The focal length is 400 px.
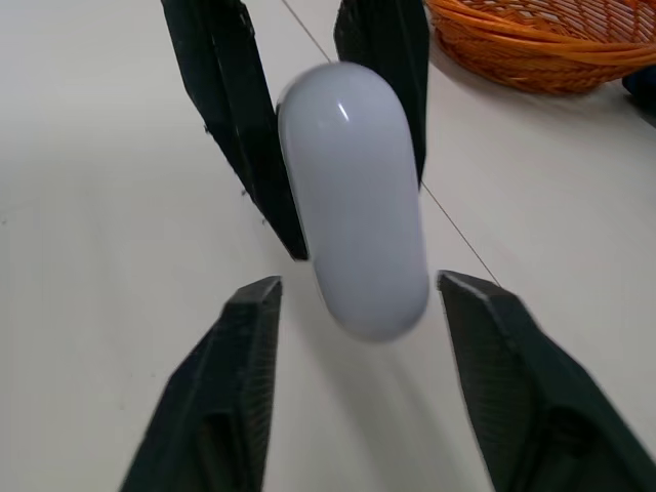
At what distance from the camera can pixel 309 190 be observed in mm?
79

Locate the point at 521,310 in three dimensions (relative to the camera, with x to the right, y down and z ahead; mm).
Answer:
(35, 11, 72)

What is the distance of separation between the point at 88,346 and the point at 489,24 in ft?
1.186

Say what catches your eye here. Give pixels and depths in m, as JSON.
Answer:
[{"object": "case", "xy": [353, 196], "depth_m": 0.080}]

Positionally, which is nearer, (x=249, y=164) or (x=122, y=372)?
(x=249, y=164)

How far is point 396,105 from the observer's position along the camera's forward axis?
0.077 meters

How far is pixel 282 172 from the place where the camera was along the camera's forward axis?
81 millimetres

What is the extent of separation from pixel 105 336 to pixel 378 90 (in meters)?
0.180

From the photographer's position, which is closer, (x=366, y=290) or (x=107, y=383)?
(x=366, y=290)

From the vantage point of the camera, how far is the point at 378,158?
0.245ft

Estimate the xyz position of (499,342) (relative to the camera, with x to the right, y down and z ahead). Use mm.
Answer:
(29, 16, 69)

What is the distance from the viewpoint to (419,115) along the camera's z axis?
0.282ft

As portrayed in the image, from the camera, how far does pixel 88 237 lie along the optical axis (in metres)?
0.225

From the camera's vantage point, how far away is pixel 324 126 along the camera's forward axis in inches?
2.87

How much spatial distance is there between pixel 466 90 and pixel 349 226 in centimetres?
36.3

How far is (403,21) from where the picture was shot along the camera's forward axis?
0.083 meters

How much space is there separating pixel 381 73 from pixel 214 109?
36mm
